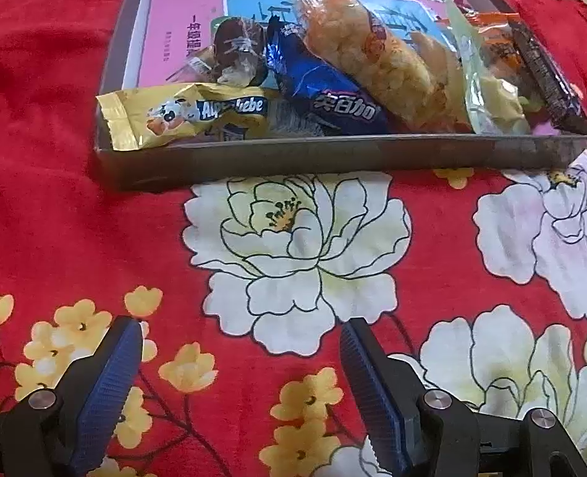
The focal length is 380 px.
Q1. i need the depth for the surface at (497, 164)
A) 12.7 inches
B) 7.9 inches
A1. B)

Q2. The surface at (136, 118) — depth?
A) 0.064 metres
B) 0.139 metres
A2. B)

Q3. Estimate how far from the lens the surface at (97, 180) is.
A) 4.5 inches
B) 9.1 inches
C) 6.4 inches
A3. C)

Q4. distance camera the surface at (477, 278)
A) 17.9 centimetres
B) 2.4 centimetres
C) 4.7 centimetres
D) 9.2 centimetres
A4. A)

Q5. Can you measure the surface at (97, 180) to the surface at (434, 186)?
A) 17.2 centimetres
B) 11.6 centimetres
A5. A)

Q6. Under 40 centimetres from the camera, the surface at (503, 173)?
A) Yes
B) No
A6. A)

